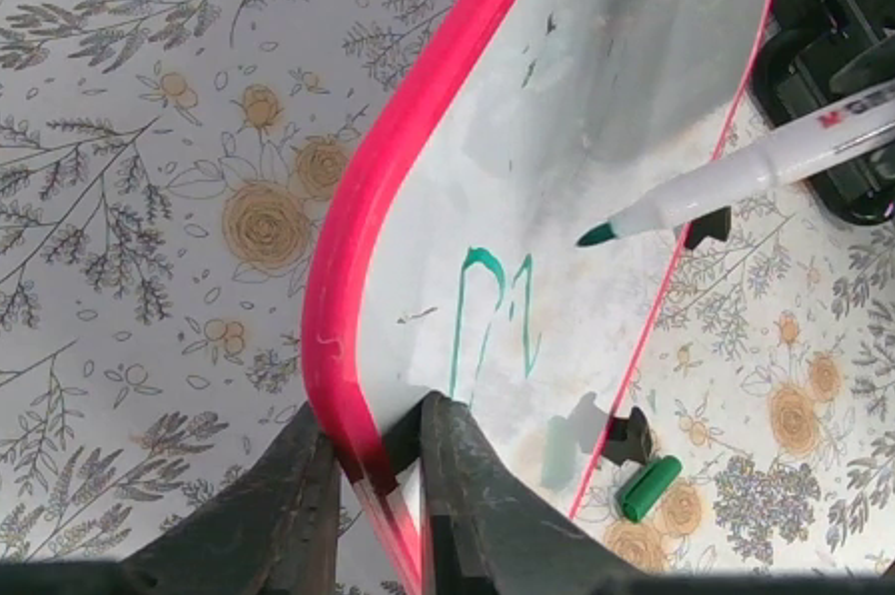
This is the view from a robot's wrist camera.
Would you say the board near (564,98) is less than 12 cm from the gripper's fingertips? yes
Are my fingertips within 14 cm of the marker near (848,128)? yes
